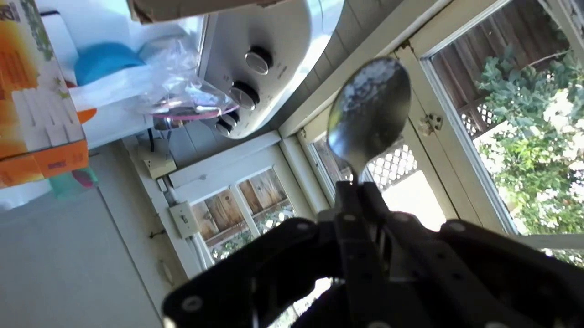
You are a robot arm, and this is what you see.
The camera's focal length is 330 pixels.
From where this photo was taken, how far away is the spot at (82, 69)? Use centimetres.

Somewhere near 54.6 centimetres.

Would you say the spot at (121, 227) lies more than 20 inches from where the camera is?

Yes.

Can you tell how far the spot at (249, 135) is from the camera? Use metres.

Close to 1.371 metres.

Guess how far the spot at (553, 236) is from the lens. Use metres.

0.662 metres, roughly.

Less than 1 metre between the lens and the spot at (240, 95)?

Yes.

